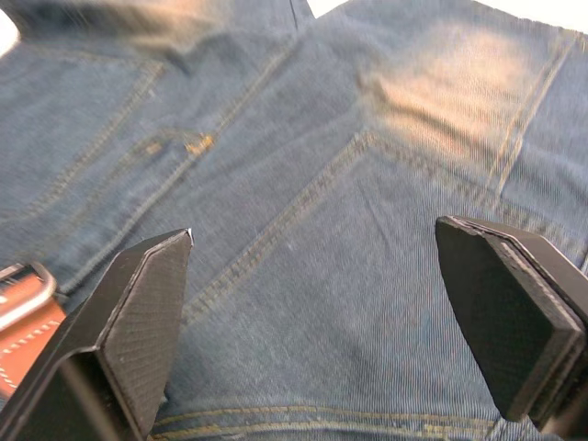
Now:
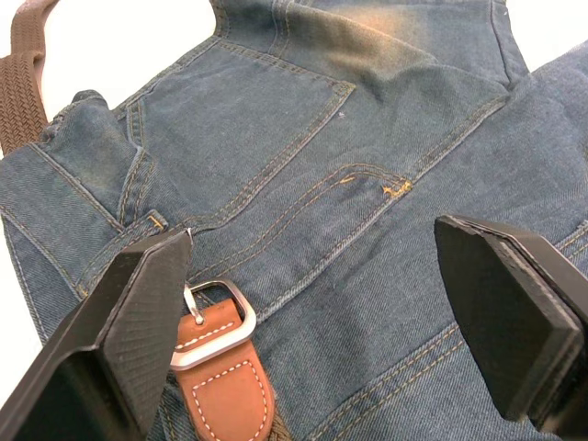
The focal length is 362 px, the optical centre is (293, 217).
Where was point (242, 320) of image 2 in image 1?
[41, 288]
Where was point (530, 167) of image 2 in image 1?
[312, 101]
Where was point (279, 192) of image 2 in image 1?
[90, 173]
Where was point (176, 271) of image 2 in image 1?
on the gripper
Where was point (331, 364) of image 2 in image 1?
hidden
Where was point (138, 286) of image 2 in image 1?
on the gripper
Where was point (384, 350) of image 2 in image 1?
[184, 277]
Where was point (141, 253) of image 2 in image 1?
on the gripper
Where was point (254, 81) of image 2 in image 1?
[62, 78]
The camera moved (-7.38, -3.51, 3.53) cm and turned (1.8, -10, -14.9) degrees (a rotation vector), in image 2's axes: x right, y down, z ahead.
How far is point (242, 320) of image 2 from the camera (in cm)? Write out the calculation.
Same point in image 1: (41, 288)
Lens distortion: small
Corrected for the turn = (41, 288) rotated by (-1.8, 10, 14.9) degrees = (114, 239)
Parallax in x = 114 - 242 = -128 px
Pixels from centre = 114 - 293 = -179 px
Depth = (focal length * move right - pixels from centre * move ahead) / parallax = (362 * (-7.38) - (-179) * 3.53) / (-128) = (-2671.56 - (-631.87)) / (-128) = -2039.69 / (-128) = 15.9 cm
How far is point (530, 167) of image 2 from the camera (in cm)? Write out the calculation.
Same point in image 1: (312, 101)
Lens distortion: small
Corrected for the turn = (312, 101) rotated by (-1.8, 10, 14.9) degrees = (404, 127)
Parallax in x = 404 - 530 = -126 px
Pixels from centre = 404 - 293 = 111 px
Depth = (focal length * move right - pixels from centre * move ahead) / parallax = (362 * (-7.38) - 111 * 3.53) / (-126) = (-2671.56 - 391.83) / (-126) = -3063.39 / (-126) = 24.3 cm
